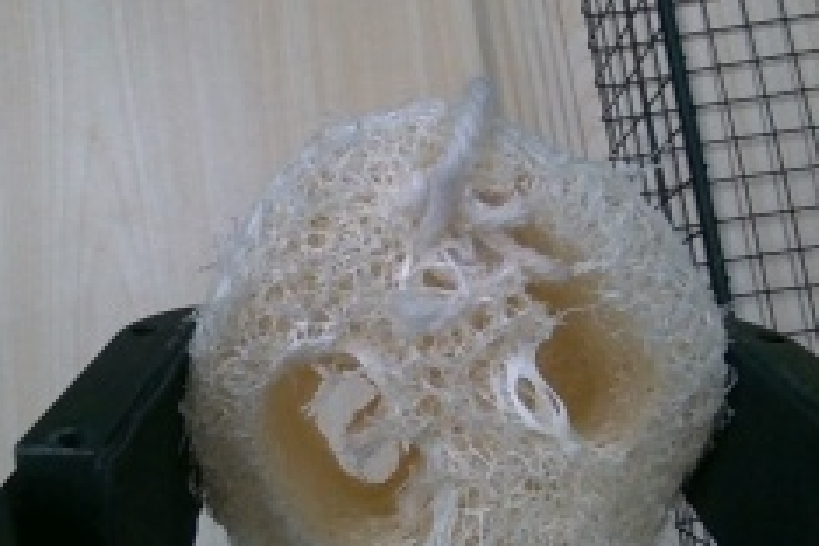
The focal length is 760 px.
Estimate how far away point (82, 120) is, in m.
0.27
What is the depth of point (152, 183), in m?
0.27
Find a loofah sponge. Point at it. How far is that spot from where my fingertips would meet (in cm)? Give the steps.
Where the fingertips would meet: pixel (430, 345), depth ≈ 11.2 cm
Loofah sponge: pixel (460, 344), depth ≈ 7.2 cm
Forward = object depth − fingertip depth = 7.2 − 11.2 = -4.0 cm
Right of the fingertips ≈ 0.0 cm
Down from the fingertips ≈ -0.2 cm
Straight-line distance = √(forward² + right² + down²) = √((-4.0)² + 0.0² + (-0.2)²) = 4.0 cm
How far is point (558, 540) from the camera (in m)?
0.07
